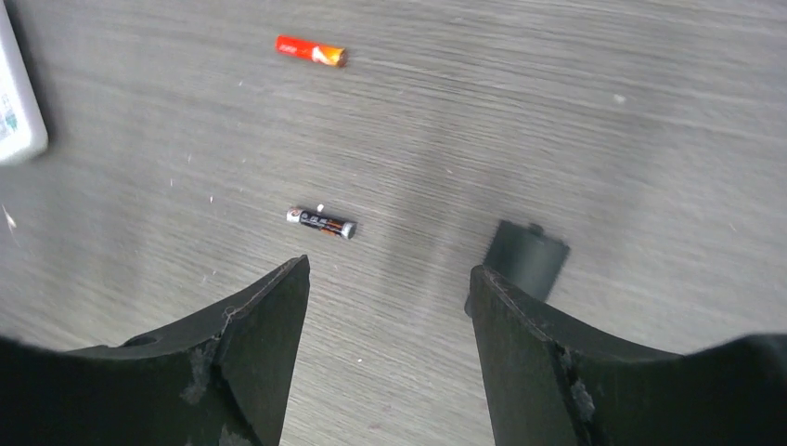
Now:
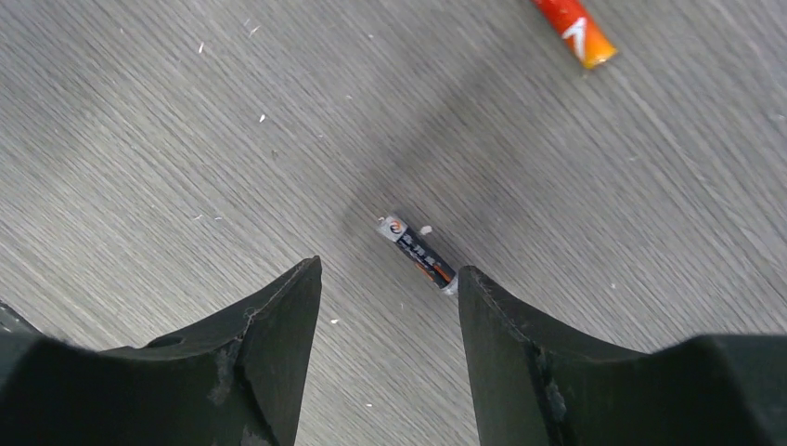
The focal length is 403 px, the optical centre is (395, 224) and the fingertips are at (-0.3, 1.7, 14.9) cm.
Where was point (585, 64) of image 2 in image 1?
[333, 64]
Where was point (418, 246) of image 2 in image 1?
[312, 216]
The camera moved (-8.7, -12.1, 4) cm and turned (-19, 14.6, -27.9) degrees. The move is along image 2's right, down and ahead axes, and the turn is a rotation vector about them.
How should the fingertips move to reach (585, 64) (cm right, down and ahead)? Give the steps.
In image 1: (333, 64)
Lens distortion: small
Without the rotation = (333, 64) rotated by (19, -14.6, 27.9) degrees = (345, -177)
Disparity in y = -177 - 64 = -241 px
Pixels from centre = -177 - 224 = -401 px
Depth = (focal length · move down - pixels from centre · move ahead) / disparity = (403 · (-12.1) - (-401) · 4) / (-241) = (-4876.3 - (-1604)) / (-241) = -3272.3 / (-241) = 13.6 cm
Right of the camera = (x - centre x) · depth / focal length = (585 - 395) · 13.6 / 403 = 6.4 cm
Down from the camera = (y - centre y) · depth / focal length = (64 - 224) · 13.6 / 403 = -5.4 cm
Offset = (right, down, depth) - fingertips = (6.4, -5.4, 13.6) - (-0.3, 1.7, 14.9) = (6.7, -7.1, -1.3) cm
Would closing now pinch that exact spot? no
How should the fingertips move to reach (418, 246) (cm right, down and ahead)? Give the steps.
In image 1: (312, 216)
Lens distortion: small
Without the rotation = (312, 216) rotated by (19, -14.6, 27.9) degrees = (240, 0)
Disparity in y = 0 - 246 = -246 px
Pixels from centre = 0 - 224 = -224 px
Depth = (focal length · move down - pixels from centre · move ahead) / disparity = (403 · (-12.1) - (-224) · 4) / (-246) = (-4876.3 - (-896)) / (-246) = -3980.3 / (-246) = 16.2 cm
Right of the camera = (x - centre x) · depth / focal length = (418 - 395) · 16.2 / 403 = 0.9 cm
Down from the camera = (y - centre y) · depth / focal length = (246 - 224) · 16.2 / 403 = 0.9 cm
Offset = (right, down, depth) - fingertips = (0.9, 0.9, 16.2) - (-0.3, 1.7, 14.9) = (1.2, -0.8, 1.3) cm
Would closing now pinch that exact spot? maybe
